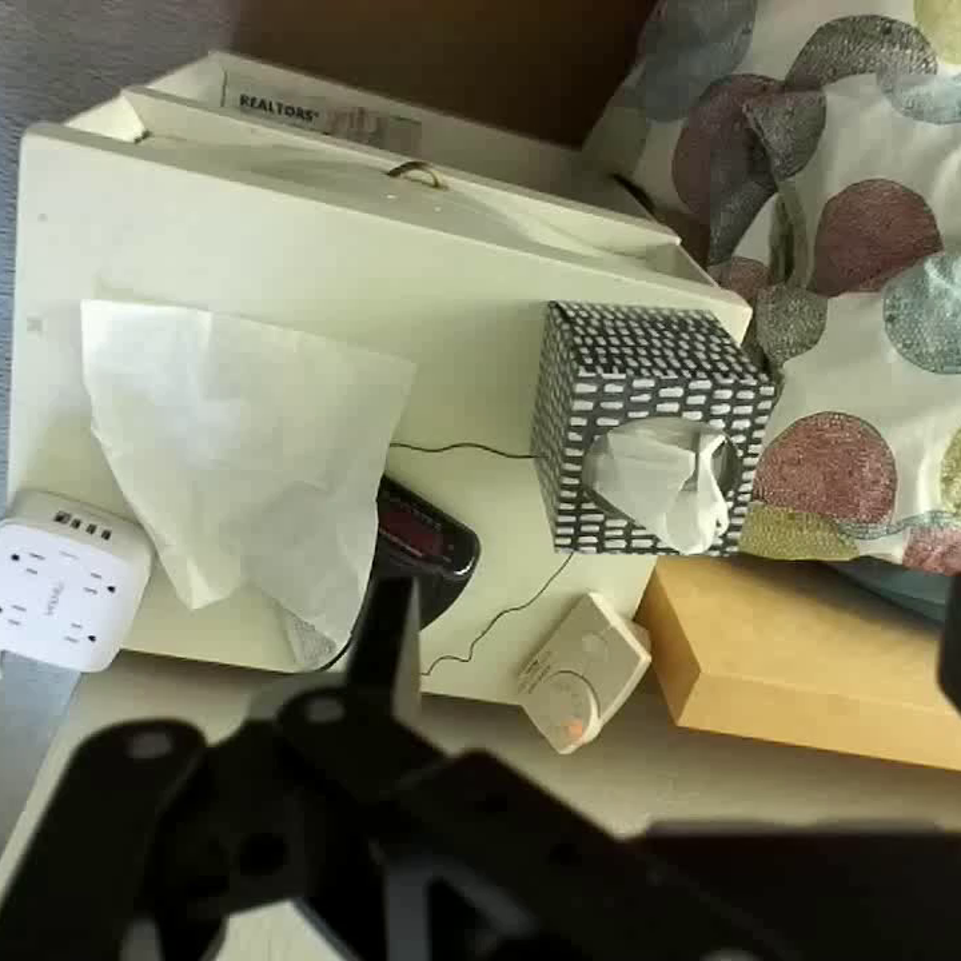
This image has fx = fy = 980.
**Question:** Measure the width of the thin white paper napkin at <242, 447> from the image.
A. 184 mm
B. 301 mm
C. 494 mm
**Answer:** A.

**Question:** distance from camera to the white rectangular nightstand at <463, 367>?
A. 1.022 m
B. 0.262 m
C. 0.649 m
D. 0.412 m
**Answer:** C.

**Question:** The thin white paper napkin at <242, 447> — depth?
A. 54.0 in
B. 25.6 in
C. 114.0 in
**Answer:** B.

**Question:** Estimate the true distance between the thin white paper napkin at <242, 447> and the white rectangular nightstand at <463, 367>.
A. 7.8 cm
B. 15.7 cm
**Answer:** B.

